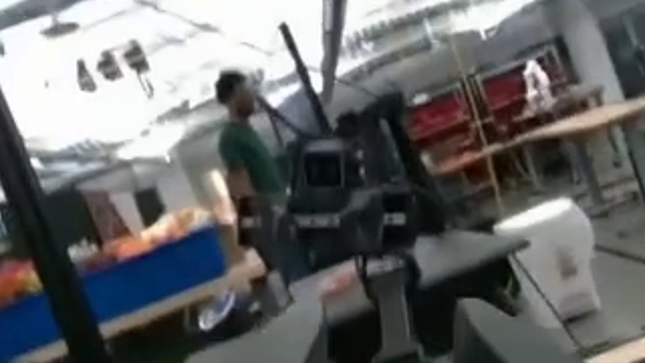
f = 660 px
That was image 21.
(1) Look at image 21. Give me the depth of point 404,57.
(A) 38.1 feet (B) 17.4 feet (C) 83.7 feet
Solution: B
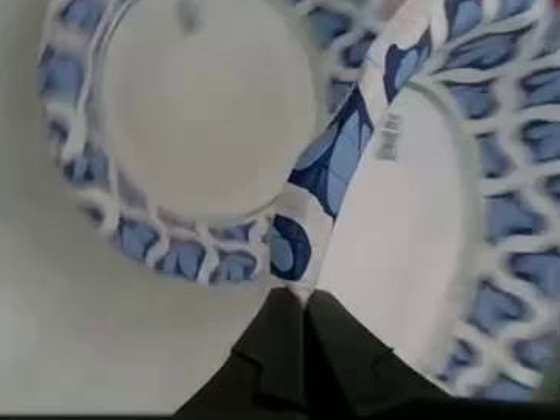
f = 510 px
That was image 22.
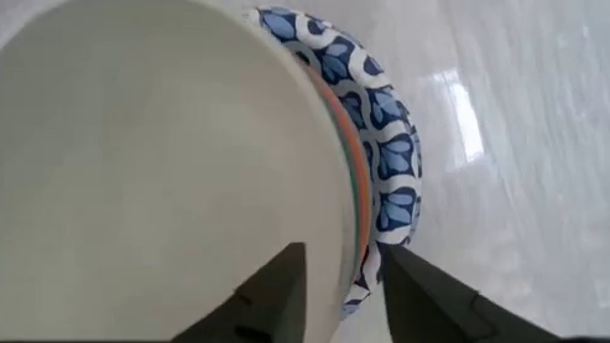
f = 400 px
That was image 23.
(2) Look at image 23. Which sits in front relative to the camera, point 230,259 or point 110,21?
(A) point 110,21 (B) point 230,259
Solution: A
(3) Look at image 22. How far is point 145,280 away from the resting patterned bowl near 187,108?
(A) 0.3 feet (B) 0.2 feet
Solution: A
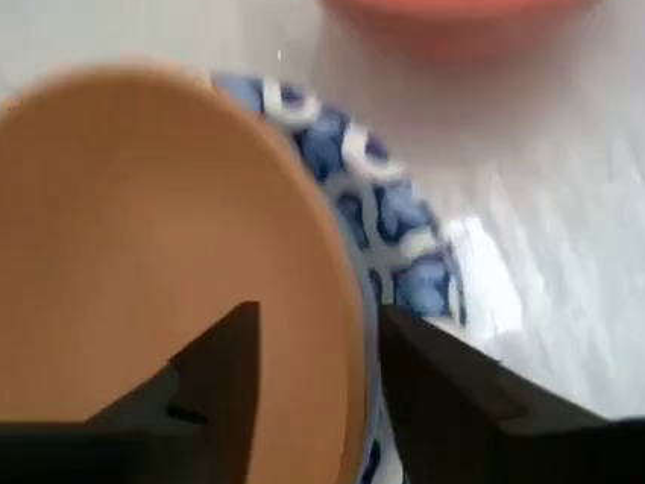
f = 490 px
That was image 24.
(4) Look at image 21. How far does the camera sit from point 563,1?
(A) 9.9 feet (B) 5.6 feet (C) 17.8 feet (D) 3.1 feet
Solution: C
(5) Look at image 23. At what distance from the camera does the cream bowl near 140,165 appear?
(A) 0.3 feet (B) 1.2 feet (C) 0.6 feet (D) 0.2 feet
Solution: C
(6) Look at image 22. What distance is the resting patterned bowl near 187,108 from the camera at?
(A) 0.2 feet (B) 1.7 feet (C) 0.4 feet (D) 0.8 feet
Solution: D
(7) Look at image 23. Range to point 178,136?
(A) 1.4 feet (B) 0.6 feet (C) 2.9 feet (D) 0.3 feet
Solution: B
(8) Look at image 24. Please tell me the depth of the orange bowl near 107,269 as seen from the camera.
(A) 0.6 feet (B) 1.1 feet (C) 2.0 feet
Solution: A
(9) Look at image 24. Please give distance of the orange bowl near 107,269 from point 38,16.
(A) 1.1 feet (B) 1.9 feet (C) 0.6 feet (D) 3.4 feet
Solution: C
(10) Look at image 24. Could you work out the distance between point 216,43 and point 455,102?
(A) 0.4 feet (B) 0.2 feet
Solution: A
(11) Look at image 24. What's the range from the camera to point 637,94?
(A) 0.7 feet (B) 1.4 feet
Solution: A
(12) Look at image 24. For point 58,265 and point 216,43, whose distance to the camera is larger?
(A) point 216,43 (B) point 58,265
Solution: A
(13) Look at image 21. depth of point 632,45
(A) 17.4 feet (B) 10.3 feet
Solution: A
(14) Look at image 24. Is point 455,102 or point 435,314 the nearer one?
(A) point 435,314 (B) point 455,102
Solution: A
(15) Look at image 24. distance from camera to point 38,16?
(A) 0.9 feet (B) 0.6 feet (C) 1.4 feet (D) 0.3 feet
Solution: A
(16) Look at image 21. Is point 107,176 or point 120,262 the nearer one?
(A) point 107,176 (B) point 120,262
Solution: B
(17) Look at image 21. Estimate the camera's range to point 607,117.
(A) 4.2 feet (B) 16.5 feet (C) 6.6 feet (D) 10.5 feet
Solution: B
